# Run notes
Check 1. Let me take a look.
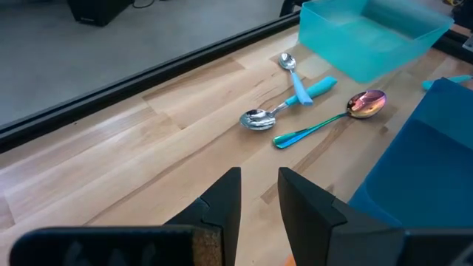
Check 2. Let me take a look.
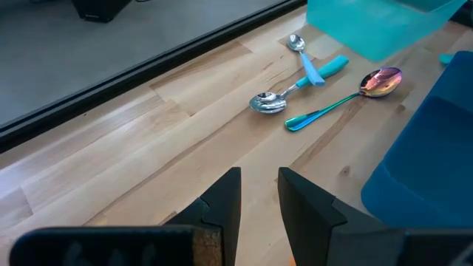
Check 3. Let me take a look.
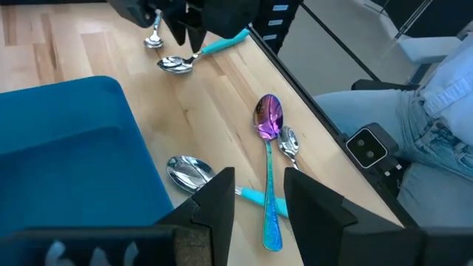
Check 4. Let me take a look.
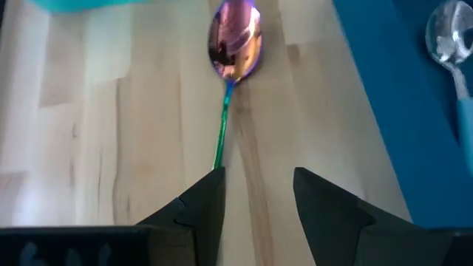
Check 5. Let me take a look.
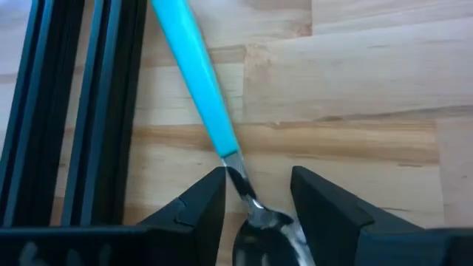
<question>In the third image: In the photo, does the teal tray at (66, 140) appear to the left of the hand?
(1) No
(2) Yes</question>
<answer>2</answer>
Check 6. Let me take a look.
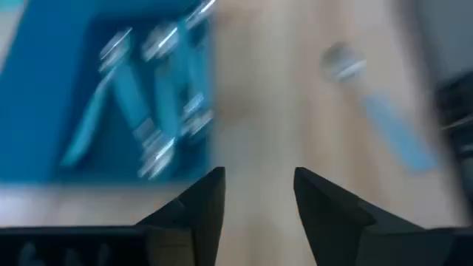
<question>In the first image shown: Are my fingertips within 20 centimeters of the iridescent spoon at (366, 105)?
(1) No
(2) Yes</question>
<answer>1</answer>
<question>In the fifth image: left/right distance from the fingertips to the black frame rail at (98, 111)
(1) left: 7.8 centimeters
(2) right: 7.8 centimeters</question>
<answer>1</answer>
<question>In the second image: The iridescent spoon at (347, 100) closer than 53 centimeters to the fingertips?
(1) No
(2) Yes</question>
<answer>2</answer>
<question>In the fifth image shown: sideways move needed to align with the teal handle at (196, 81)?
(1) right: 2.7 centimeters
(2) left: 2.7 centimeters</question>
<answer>2</answer>
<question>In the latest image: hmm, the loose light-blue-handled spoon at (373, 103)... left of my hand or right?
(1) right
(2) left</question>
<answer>1</answer>
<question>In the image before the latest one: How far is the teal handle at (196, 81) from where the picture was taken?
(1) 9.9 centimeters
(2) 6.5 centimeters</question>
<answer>1</answer>
